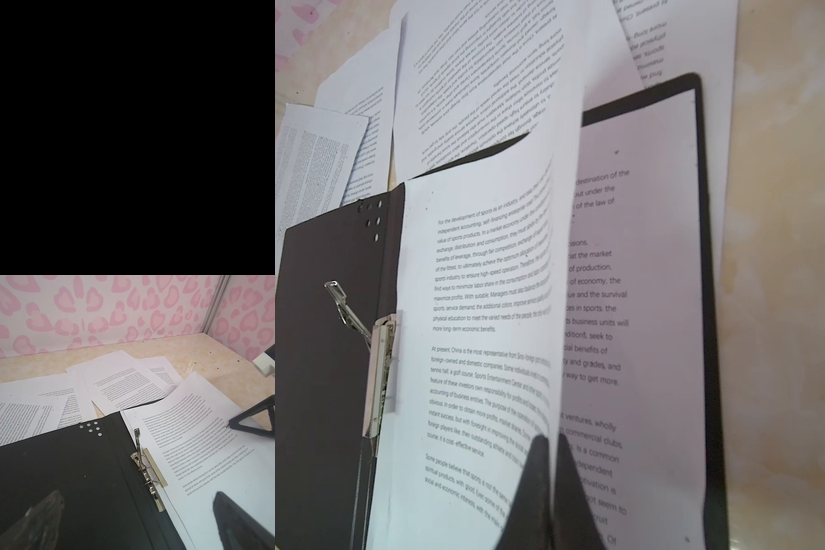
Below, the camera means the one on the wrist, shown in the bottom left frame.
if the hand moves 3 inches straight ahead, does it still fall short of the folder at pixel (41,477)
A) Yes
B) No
A
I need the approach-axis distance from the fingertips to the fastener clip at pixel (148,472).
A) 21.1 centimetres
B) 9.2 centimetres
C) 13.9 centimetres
C
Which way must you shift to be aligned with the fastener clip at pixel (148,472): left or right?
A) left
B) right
B
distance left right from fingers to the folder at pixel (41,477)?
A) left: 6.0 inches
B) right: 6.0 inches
A
